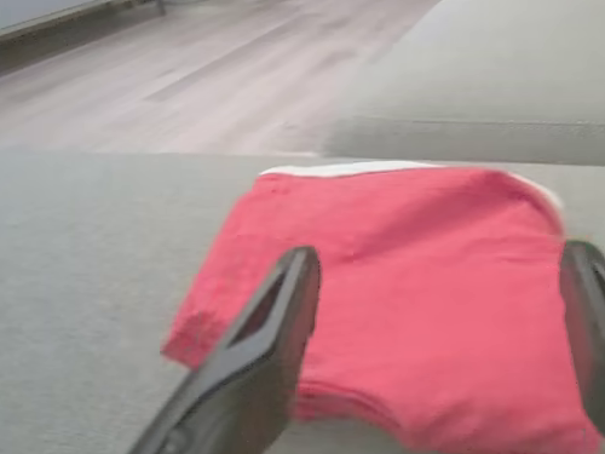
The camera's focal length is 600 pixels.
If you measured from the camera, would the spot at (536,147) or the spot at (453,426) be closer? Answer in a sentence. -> The closer one is the spot at (453,426).
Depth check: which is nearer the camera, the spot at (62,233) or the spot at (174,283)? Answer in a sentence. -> The spot at (174,283) is in front.
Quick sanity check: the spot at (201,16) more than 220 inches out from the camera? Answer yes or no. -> no
